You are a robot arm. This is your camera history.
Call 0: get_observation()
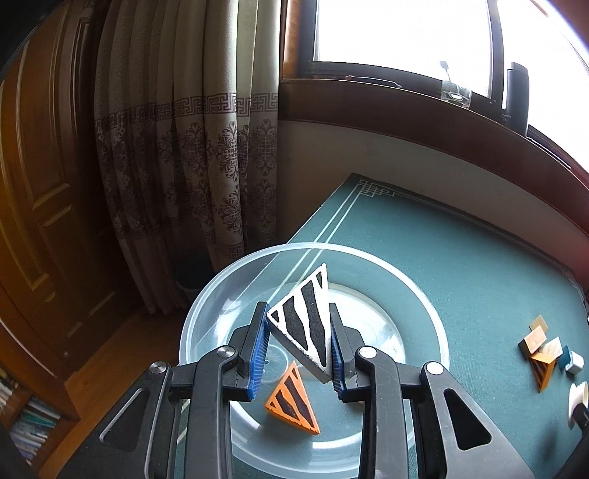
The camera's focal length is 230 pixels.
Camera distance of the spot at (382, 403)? 5.0 cm
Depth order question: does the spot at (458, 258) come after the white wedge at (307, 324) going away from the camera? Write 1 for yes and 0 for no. 1
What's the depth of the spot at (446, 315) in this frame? 21.5 cm
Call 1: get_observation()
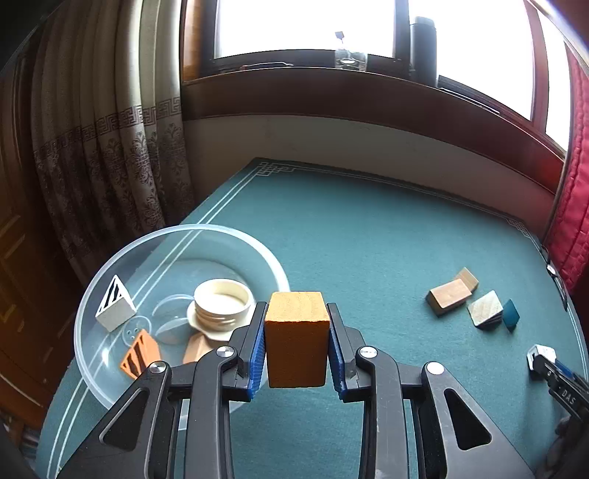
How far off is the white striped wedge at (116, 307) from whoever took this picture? 16.8 cm
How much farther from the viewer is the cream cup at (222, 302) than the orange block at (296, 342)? 9.4 cm
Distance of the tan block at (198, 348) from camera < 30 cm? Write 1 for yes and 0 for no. 1
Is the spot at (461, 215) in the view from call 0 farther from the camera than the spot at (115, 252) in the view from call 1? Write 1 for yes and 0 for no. 0
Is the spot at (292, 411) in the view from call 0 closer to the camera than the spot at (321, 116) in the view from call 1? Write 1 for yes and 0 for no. 1
